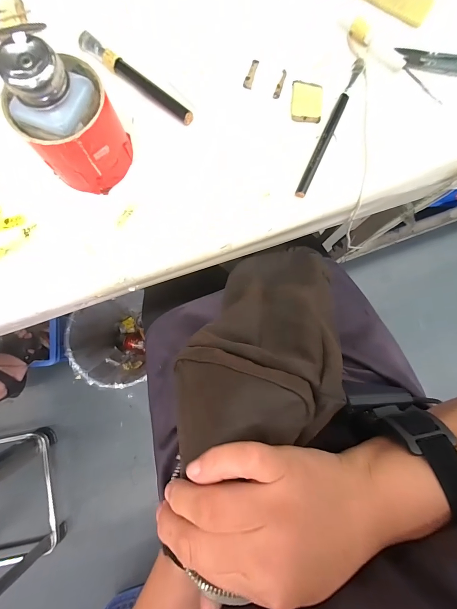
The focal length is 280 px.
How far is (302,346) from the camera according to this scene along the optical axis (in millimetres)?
207

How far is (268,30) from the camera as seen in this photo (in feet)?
0.969

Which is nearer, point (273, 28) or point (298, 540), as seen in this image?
point (298, 540)

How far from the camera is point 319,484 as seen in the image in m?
0.160

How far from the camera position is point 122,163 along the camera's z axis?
275mm

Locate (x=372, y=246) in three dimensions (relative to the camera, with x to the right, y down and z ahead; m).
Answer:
(0.511, -0.205, 0.998)

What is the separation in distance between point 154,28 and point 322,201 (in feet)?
0.883

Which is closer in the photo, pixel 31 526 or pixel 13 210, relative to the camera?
pixel 13 210

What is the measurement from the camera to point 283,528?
14.5 cm

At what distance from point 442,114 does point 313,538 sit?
14.84 inches

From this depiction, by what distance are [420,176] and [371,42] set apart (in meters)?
0.146

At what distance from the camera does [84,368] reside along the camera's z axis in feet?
2.421

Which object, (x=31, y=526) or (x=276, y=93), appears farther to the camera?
(x=31, y=526)

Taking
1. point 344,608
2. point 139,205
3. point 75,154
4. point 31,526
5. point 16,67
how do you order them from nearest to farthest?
point 344,608 → point 16,67 → point 75,154 → point 139,205 → point 31,526

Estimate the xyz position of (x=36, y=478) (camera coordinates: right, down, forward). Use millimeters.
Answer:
(-829, 751, 1213)

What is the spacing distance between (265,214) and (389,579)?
275 millimetres

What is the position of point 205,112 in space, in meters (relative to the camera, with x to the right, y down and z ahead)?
(-0.023, -0.196, 0.288)

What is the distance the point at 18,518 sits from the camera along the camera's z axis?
44.60 inches

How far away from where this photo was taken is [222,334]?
0.711 feet

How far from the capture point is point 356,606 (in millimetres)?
143

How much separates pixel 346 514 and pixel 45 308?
0.300 meters

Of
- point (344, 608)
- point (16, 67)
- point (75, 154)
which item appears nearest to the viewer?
point (344, 608)

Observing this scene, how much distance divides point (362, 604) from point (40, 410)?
1206 millimetres
